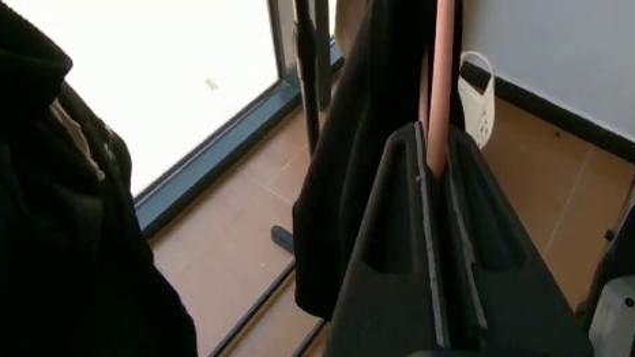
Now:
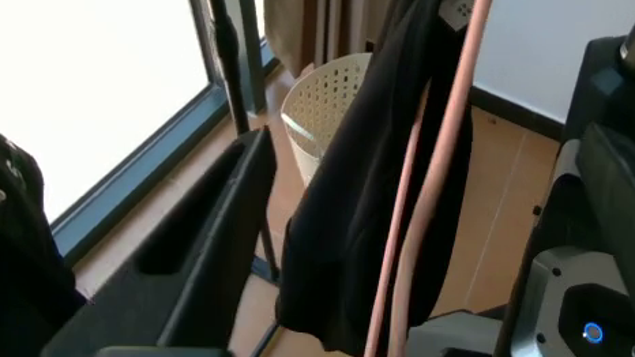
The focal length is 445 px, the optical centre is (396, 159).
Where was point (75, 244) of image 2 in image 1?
[153, 220]
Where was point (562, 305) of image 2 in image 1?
[634, 338]
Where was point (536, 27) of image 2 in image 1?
[611, 40]
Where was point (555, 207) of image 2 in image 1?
[630, 234]
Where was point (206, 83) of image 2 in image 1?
[275, 80]
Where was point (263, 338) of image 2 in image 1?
[314, 329]
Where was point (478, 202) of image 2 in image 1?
[536, 216]
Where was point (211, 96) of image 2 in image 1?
[279, 91]
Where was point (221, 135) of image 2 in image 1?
[287, 129]
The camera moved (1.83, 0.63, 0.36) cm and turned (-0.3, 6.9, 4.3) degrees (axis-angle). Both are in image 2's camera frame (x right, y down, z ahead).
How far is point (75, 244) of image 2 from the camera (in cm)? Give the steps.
Match in image 1: (153, 220)
Lens distortion: small
Without the rotation = (153, 220) rotated by (0.3, -6.9, -4.3) degrees = (84, 244)
Disparity in x = 84 - 75 = 9 px, too small to triangulate
Depth by eye ~ 123.6 cm
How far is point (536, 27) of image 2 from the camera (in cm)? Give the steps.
Match in image 1: (611, 40)
Lens distortion: small
Without the rotation = (611, 40) rotated by (0.3, -6.9, -4.3) degrees = (540, 30)
Disparity in x = 540 - 536 = 4 px, too small to triangulate
Depth by eye ~ 156.6 cm
